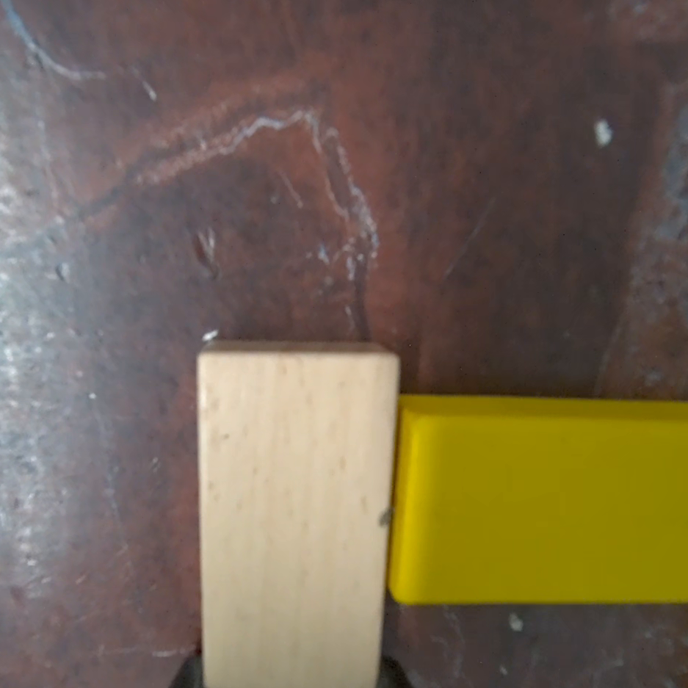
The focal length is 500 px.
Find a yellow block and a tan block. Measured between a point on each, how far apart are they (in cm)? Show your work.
Yellow block: pixel (666, 500), depth ≈ 7.9 cm
Tan block: pixel (295, 485), depth ≈ 7.5 cm
Gap in the image plane ≈ 5.9 cm
Depth gap = 7.9 - 7.5 = 0.4 cm
Distance = √(gap in the image plane² + depth gap²) = √(5.9² + 0.4²) = 5.9 cm
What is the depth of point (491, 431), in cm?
7.5
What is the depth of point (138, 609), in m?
0.094
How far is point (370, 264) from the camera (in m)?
0.083
